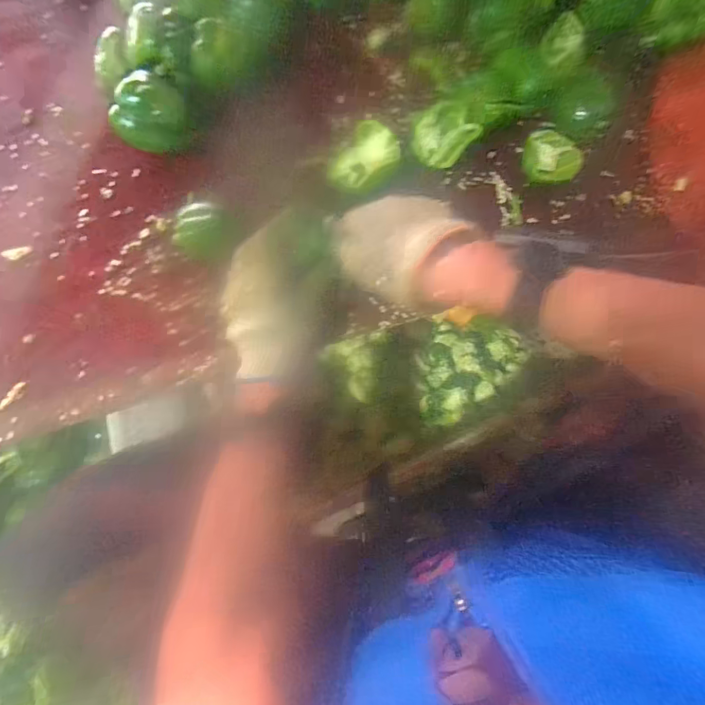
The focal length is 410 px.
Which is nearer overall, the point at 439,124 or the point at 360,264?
the point at 360,264

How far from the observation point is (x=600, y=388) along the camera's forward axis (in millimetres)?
393

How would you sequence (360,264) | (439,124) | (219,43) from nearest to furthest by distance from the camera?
(360,264) < (219,43) < (439,124)

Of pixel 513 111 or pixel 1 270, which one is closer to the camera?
pixel 1 270

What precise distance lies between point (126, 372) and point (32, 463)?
333mm

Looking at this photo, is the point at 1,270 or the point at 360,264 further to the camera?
the point at 1,270

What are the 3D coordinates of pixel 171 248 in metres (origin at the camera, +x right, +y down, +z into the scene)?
(-0.202, -0.116, 0.456)

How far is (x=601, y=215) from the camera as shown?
0.494 meters

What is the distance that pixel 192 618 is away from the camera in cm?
27.3

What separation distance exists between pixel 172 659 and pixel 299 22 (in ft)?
2.054

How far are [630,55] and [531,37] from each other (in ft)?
0.415

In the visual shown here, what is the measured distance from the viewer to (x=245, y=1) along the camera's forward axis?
451 millimetres

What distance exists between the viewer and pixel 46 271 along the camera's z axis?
439 millimetres

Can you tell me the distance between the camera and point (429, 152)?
47.6 centimetres

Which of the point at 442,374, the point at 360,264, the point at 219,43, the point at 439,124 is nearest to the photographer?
the point at 360,264

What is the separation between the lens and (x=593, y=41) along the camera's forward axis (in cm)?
50.2

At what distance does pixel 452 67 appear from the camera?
0.501m

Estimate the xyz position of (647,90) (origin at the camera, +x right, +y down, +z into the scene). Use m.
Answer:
(0.364, -0.323, 0.505)

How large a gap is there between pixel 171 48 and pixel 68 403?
382 millimetres

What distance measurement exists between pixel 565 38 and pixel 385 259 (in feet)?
1.452

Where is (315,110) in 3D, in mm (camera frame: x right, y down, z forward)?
(-43, -285, 482)

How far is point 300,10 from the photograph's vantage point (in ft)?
1.579

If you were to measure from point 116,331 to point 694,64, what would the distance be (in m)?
0.739
